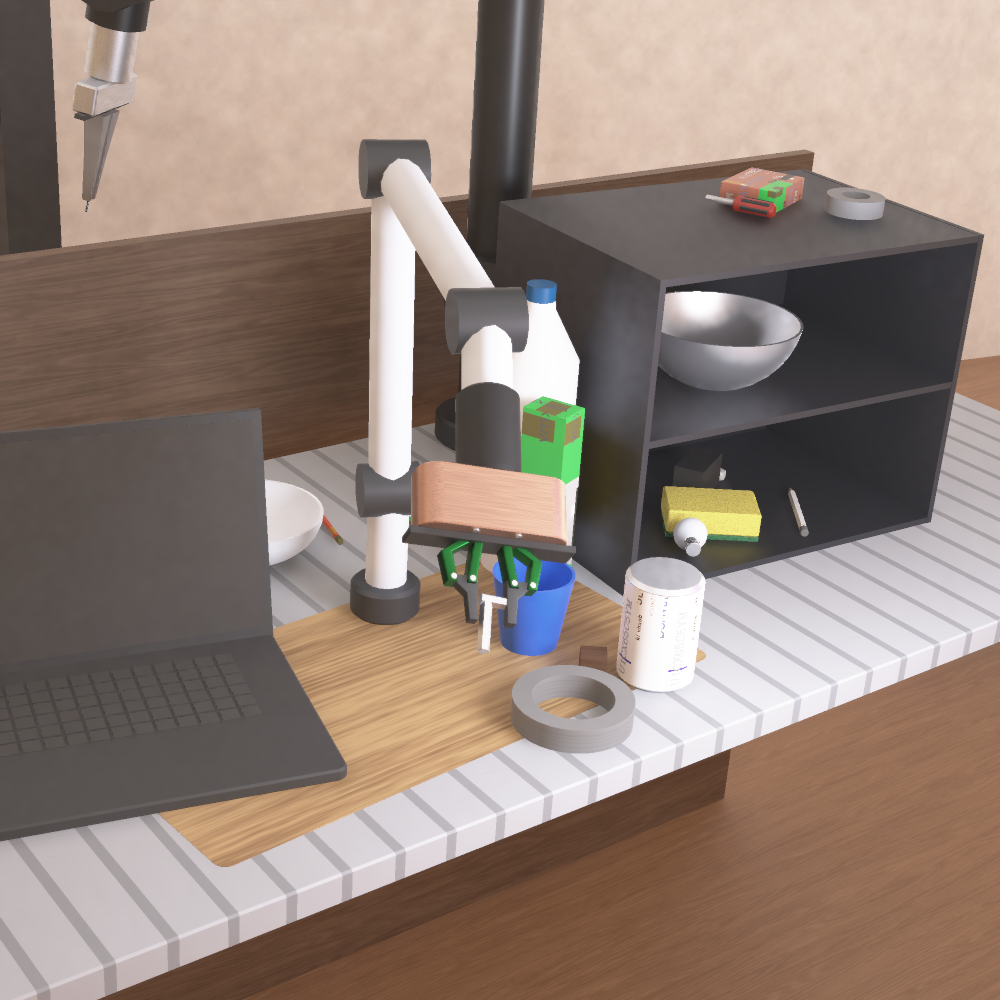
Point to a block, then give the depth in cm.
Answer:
(698,469), 197.9 cm

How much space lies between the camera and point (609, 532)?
5.859ft

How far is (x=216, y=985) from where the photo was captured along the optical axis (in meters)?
2.44

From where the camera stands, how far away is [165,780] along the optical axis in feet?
4.65

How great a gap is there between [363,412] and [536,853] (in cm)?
90.7

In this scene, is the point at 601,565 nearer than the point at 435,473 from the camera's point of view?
No

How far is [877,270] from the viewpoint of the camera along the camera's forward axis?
1990 mm

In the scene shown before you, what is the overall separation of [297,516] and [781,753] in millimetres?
1560

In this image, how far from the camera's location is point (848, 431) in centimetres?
208.0

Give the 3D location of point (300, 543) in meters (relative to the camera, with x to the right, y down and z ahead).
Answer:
(-0.205, 0.045, 1.766)

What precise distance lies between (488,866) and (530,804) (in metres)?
1.29

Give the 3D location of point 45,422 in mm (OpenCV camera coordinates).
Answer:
(-513, -88, 1938)

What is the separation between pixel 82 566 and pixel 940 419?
97.3 centimetres

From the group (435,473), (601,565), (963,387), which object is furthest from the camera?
(963,387)

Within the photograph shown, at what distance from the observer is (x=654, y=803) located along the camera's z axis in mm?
2897

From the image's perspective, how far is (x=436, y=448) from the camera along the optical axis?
2106 mm

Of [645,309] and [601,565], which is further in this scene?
[601,565]

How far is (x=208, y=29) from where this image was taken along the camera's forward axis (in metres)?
3.77

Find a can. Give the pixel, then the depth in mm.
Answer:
(660, 624), 1578 mm
